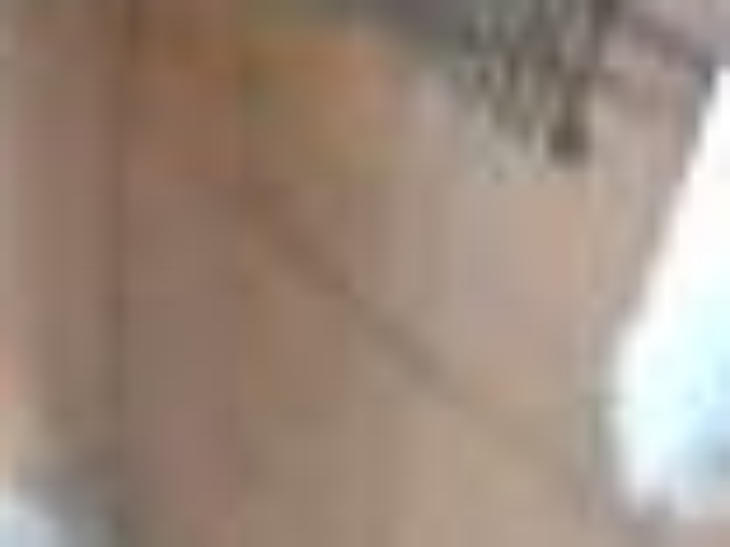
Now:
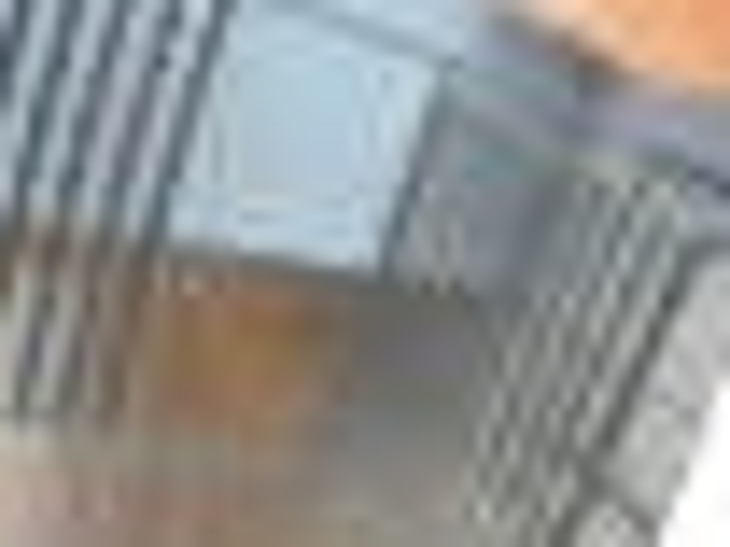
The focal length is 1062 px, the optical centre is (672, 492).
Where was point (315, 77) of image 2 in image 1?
out of view
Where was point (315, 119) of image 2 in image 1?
out of view
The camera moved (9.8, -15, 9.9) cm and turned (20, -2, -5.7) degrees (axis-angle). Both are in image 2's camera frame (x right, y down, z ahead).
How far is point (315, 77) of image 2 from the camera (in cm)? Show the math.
Match in image 1: out of view, so can't triangulate
Estimated depth ≈ 118.3 cm
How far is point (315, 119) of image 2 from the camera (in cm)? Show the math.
Match in image 1: out of view, so can't triangulate
Estimated depth ≈ 120.9 cm
